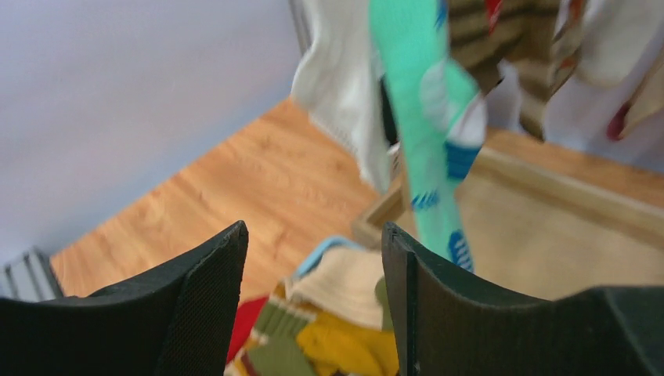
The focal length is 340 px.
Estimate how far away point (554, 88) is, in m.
0.373
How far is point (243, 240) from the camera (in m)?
0.141
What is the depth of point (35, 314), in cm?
4.4
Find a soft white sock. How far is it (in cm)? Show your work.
Pixel: (335, 92)
Edges: (296, 102), (379, 91)
Size in pixels = √((379 - 296)² + (102 - 91)²) = 84 px
Real size ≈ 5.9 cm
Distance = focal length × real size / size in pixels = 340 × 5.9 / 84 = 23.9 cm
